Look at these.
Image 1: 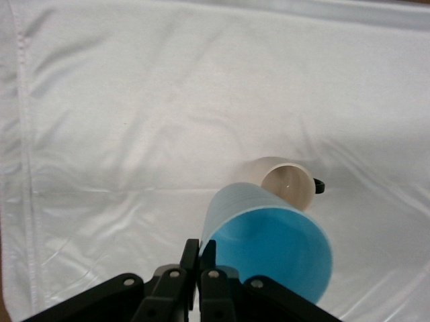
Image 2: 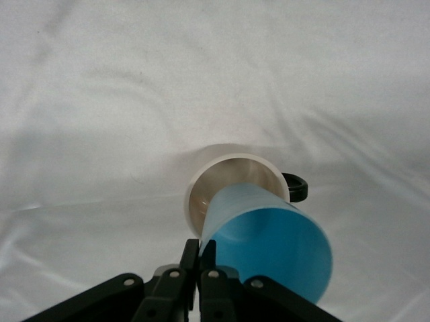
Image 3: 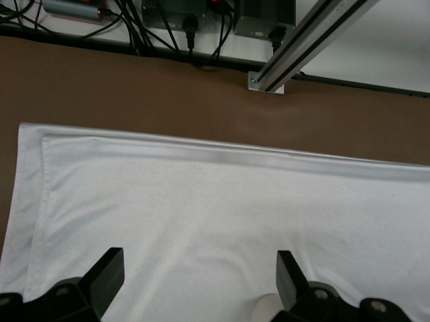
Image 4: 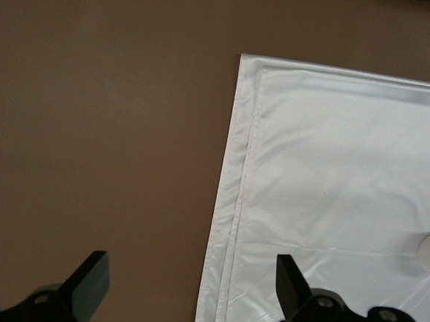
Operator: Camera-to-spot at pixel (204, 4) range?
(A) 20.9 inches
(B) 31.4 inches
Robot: A
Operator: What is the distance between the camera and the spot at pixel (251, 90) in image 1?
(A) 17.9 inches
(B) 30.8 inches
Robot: A
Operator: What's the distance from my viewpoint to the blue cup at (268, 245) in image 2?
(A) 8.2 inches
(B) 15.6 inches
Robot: A
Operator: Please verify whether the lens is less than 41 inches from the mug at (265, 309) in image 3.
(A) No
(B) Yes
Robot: B
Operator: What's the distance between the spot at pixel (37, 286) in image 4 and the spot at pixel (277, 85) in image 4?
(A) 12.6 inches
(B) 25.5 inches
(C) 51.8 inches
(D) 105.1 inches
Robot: B
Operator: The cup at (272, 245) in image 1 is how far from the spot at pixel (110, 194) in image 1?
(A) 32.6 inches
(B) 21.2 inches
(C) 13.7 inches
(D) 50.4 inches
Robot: C
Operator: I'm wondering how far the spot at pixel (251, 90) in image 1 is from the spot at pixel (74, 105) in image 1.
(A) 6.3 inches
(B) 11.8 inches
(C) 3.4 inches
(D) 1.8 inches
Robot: B
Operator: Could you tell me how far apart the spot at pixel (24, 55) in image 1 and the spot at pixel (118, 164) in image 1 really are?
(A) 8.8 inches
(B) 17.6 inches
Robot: A
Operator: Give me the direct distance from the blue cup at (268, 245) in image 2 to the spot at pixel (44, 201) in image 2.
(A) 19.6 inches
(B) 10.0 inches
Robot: B
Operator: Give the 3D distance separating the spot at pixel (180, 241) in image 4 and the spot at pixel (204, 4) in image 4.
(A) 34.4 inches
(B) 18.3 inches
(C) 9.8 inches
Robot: B
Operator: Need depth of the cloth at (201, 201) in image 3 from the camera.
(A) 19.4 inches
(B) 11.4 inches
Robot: A
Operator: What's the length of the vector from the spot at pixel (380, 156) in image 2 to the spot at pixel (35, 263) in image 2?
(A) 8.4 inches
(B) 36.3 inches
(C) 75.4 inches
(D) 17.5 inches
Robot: D
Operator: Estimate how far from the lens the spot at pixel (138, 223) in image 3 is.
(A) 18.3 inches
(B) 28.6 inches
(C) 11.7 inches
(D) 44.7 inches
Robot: A
